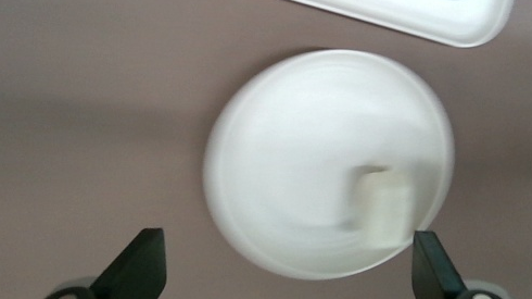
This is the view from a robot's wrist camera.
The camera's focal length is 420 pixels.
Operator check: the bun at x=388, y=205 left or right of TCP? I'm going with right.
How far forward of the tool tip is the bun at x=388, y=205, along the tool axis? The bun at x=388, y=205 is 19 cm ahead.
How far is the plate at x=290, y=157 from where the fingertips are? It's 19 cm.
